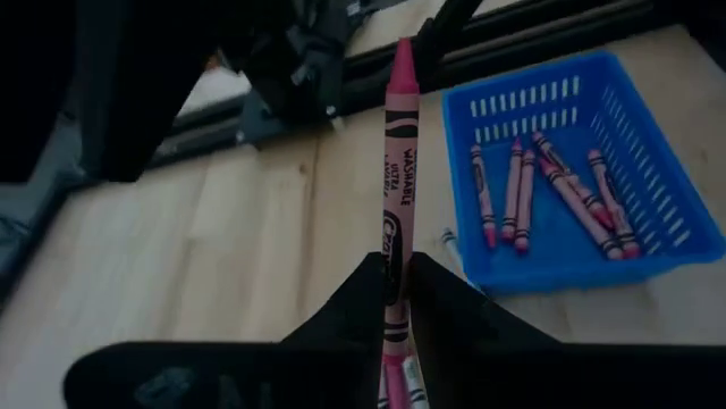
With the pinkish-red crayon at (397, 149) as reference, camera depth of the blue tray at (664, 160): farther.
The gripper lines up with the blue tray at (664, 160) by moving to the right.
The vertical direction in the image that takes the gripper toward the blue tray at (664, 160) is up.
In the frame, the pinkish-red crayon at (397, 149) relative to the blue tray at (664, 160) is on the left.
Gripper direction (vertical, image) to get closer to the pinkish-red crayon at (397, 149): up.
